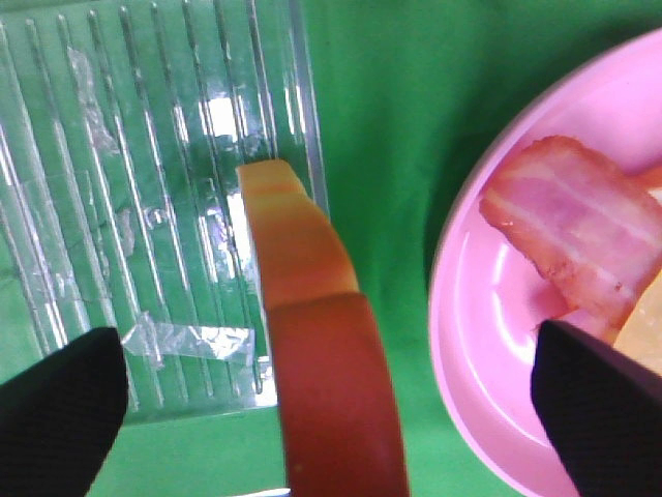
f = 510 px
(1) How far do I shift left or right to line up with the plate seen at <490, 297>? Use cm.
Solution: 6.7 cm to the right.
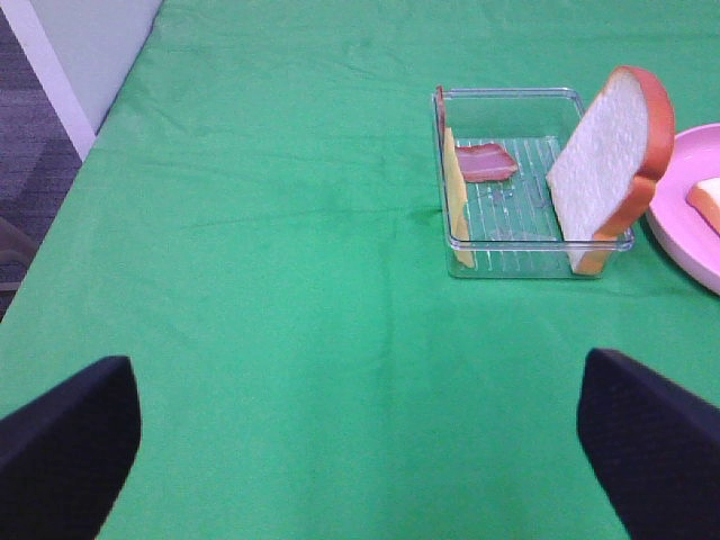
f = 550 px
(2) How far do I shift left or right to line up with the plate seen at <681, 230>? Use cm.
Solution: 26.8 cm to the right.
